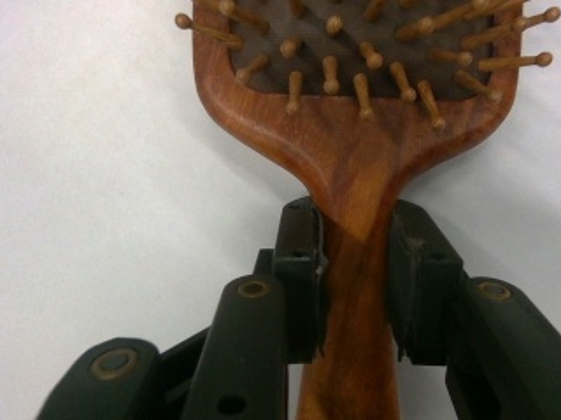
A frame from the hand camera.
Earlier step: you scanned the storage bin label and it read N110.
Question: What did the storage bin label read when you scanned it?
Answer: N110

Question: Depth estimate for the spot at pixel (232, 277), please. Answer in cm.
Answer: roughly 11.1 centimeters

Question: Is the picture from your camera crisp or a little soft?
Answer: It is a little soft and grainy, but the main shapes are still clear.

Question: How far off is the hairbrush at pixel (355, 123) from whoever took this picture (cm)?
Answer: roughly 8.2 centimeters

Question: Find the depth of the spot at pixel (351, 219). Answer in cm.
Answer: roughly 8.1 centimeters

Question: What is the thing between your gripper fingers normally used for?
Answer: Brushing hair

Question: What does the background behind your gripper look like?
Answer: It is a plain, whitish surface with some soft shadows.

